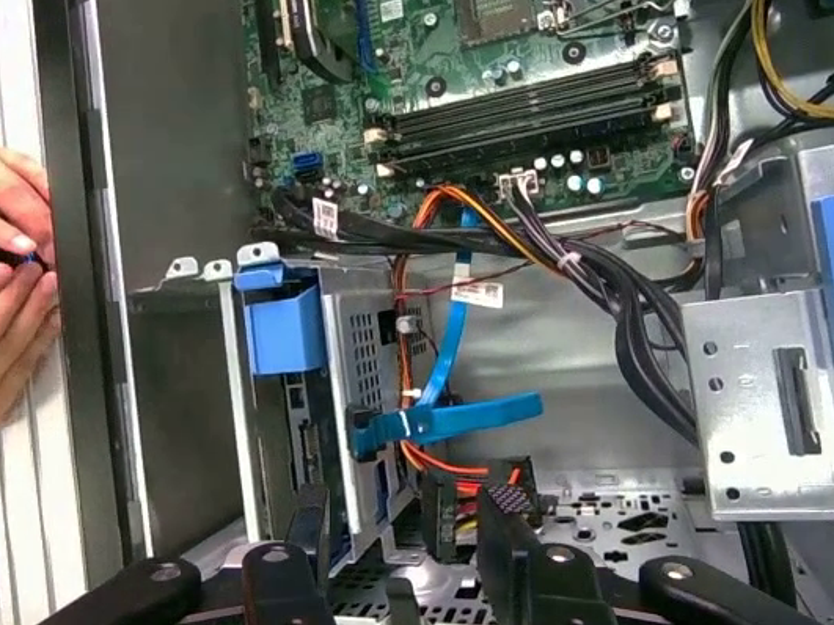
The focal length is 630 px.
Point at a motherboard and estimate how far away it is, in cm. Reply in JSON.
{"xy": [475, 36], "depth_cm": 34.4}
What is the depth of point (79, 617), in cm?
9.3
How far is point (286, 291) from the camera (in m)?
0.236
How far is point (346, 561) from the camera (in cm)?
22.9
